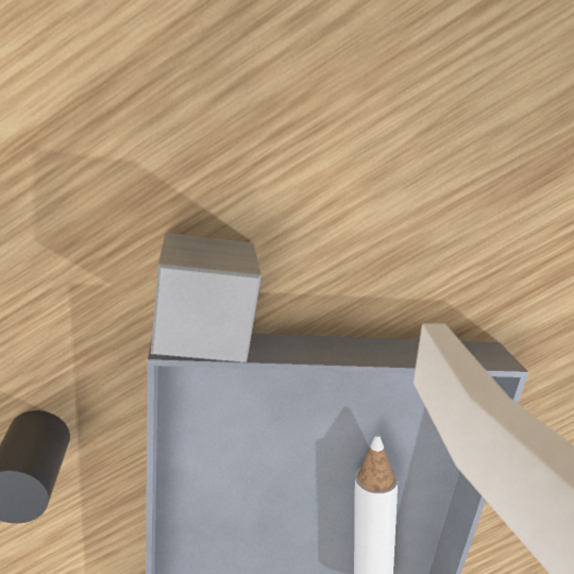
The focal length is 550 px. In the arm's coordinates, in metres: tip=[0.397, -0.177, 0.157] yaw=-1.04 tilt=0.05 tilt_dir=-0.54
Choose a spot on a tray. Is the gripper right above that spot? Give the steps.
Tray: at (301, 457)
Going straight down, the gripper lands at: (196, 228)
Gap right in the picture: about 0.043 m
Gap up in the picture: about -0.109 m
Picture right, in the arm's axes = (cos(yaw), sin(yaw)) = (cos(-1.04), sin(-1.04)) = (0.506, -0.862)
Picture up, in the arm's axes = (-sin(yaw), cos(yaw)) = (0.862, 0.506)
Move = gap right * picture right + gap up * picture up = 0.043 * (0.506, -0.862) + (-0.109) * (0.862, 0.506) = (-0.072, -0.092) m
Goal = tip + move = (0.397, -0.177) + (-0.072, -0.092) = (0.325, -0.269) m
Distance to move = sqrt((-0.072)^2 + (-0.092)^2) = 0.117 m
Lined up (within 0.02 m)? 0.117 >= 0.02, so no
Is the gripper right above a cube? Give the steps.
Cube: at (205, 298)
Going straight down, the gripper lands at: (196, 228)
Gap right in the picture: about 0.003 m
Gap up in the picture: about -0.013 m
Picture right, in the arm's axes = (cos(yaw), sin(yaw)) = (cos(-1.04), sin(-1.04)) = (0.506, -0.862)
Picture up, in the arm's axes = (-sin(yaw), cos(yaw)) = (0.862, 0.506)
Move = gap right * picture right + gap up * picture up = 0.003 * (0.506, -0.862) + (-0.013) * (0.862, 0.506) = (-0.010, -0.009) m
Goal = tip + move = (0.397, -0.177) + (-0.010, -0.009) = (0.387, -0.186) m
Distance to move = sqrt((-0.010)^2 + (-0.009)^2) = 0.013 m
Lined up (within 0.02 m)? 0.013 < 0.02, so yes
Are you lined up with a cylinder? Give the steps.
Cylinder: at (24, 468)
Going straight down, the gripper lands at: (196, 228)
Gap right in the picture: about -0.066 m
Gap up in the picture: about -0.079 m
Picture right, in the arm's axes = (cos(yaw), sin(yaw)) = (cos(-1.04), sin(-1.04)) = (0.506, -0.862)
Picture up, in the arm's axes = (-sin(yaw), cos(yaw)) = (0.862, 0.506)
Move = gap right * picture right + gap up * picture up = -0.066 * (0.506, -0.862) + (-0.079) * (0.862, 0.506) = (-0.101, 0.017) m
Goal = tip + move = (0.397, -0.177) + (-0.101, 0.017) = (0.296, -0.160) m
Distance to move = sqrt((-0.101)^2 + 0.017^2) = 0.102 m
Lined up (within 0.02 m)? 0.102 >= 0.02, so no
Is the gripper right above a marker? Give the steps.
Marker: at (374, 512)
Going straight down, the gripper lands at: (196, 228)
Gap right in the picture: about 0.073 m
Gap up in the picture: about -0.125 m
Picture right, in the arm's axes = (cos(yaw), sin(yaw)) = (cos(-1.04), sin(-1.04)) = (0.506, -0.862)
Picture up, in the arm's axes = (-sin(yaw), cos(yaw)) = (0.862, 0.506)
Move = gap right * picture right + gap up * picture up = 0.073 * (0.506, -0.862) + (-0.125) * (0.862, 0.506) = (-0.071, -0.126) m
Goal = tip + move = (0.397, -0.177) + (-0.071, -0.126) = (0.326, -0.303) m
Distance to move = sqrt((-0.071)^2 + (-0.126)^2) = 0.145 m
Lined up (within 0.02 m)? 0.145 >= 0.02, so no
